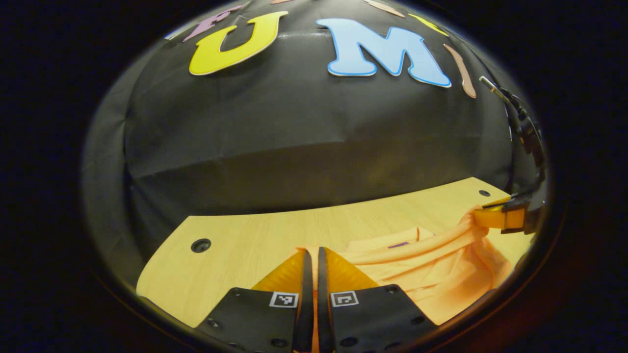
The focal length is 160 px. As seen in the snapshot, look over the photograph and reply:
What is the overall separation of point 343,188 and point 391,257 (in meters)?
0.234

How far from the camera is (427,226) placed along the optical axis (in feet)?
0.866

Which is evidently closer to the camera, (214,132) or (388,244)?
(388,244)

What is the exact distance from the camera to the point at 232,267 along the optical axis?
20.9cm

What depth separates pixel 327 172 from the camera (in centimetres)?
37.4

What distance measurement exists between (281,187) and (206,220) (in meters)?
0.253

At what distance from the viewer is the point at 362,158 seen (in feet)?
1.196

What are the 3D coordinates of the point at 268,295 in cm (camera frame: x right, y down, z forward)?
(-2.4, 6.8, 5.9)

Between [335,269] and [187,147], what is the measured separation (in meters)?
0.475

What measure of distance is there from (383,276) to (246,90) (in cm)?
49.7

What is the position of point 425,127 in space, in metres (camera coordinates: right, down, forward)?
(0.312, -0.173, 0.337)

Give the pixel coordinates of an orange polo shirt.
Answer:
[431, 274]

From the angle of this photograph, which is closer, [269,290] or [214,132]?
[269,290]

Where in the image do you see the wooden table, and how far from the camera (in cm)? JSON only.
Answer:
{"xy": [235, 244], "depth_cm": 27.0}

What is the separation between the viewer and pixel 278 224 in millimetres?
338

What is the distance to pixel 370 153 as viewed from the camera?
361mm

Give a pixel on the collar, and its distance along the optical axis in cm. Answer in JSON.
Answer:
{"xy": [402, 242], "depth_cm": 23.1}

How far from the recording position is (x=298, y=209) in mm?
407

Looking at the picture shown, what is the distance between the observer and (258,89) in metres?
0.296

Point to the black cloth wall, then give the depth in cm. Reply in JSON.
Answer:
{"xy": [314, 137], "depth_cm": 34.1}

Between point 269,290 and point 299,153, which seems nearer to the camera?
point 269,290
